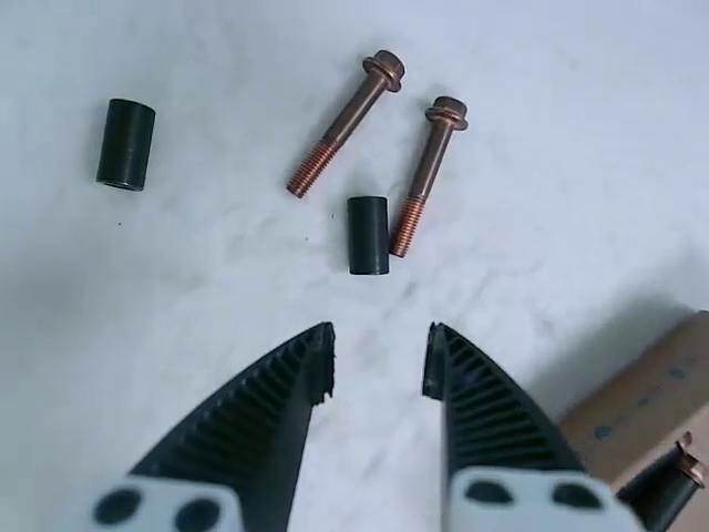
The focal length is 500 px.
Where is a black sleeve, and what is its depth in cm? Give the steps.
Position in the image: (369, 235)
Endpoints: (368, 196), (368, 274)
Span in pixels = 274 - 196 = 78 px
Actual span ≈ 3.4 cm
Distance from the camera = focal length · actual span / span in pixels = 500 · 3.4 / 78 = 21.8 cm
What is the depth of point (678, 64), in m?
0.27
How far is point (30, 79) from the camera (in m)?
0.20
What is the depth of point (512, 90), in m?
0.25
